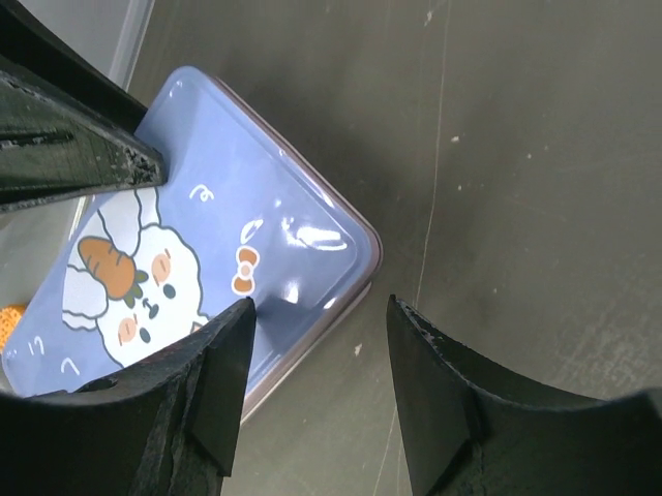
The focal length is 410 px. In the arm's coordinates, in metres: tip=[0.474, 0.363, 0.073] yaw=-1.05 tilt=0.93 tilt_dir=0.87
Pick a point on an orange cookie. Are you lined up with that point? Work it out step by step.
Orange cookie: pixel (10, 314)
Where the gripper would land if it went straight down: (320, 306)
Offset right in the picture: about -0.271 m
Offset up in the picture: about -0.032 m
Picture right, in the arm's axes = (cos(yaw), sin(yaw)) = (cos(-1.05), sin(-1.05)) = (0.498, -0.867)
Picture up, in the arm's axes = (-sin(yaw), cos(yaw)) = (0.867, 0.498)
Move = offset right * picture right + offset up * picture up = -0.271 * (0.498, -0.867) + (-0.032) * (0.867, 0.498) = (-0.163, 0.219) m
Target = tip + move = (0.474, 0.363) + (-0.163, 0.219) = (0.311, 0.582) m
Length of the move = sqrt((-0.163)^2 + 0.219^2) = 0.273 m
Lined up (within 0.02 m)? 0.273 >= 0.02, so no
